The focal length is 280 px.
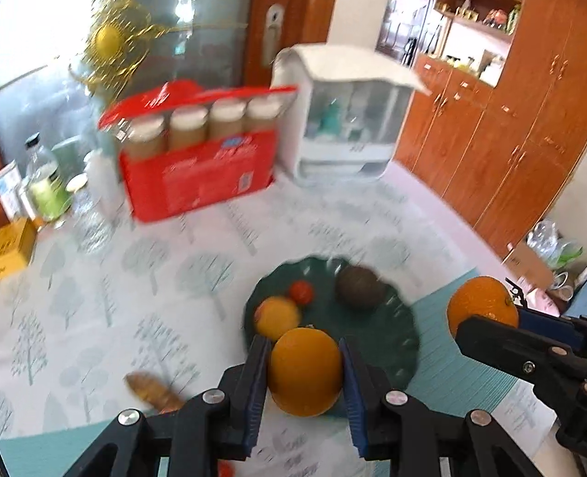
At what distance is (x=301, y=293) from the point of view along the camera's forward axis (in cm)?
38.1

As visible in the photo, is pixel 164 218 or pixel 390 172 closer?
pixel 164 218

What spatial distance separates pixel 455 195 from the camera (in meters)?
1.854

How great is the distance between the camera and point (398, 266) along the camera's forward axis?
1.579ft

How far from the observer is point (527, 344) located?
0.075 m

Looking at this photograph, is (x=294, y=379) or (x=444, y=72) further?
(x=444, y=72)

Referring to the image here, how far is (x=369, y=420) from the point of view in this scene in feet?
0.219

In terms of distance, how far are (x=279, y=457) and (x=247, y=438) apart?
262 millimetres

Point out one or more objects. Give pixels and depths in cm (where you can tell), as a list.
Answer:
- yellow box [2,255]
- yellow fruit [277,316]: 32.6 cm
- small tomato [226,472]: 21.2 cm
- cherry tomato [302,292]: 38.1 cm
- dark green plate [394,329]: 37.2 cm
- dark avocado [359,286]: 37.2 cm

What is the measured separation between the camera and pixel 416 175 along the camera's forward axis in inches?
85.04

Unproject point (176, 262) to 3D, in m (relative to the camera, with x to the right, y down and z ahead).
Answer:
(-0.187, 0.034, 0.426)

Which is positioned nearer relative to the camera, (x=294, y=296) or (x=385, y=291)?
(x=294, y=296)

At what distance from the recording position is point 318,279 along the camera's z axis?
1.380 feet

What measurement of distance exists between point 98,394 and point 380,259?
1.611ft

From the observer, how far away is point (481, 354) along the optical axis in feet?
0.305

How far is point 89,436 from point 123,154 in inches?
15.55

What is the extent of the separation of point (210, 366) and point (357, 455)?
0.212m

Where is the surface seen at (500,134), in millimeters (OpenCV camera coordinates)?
(1314, -718, 1384)
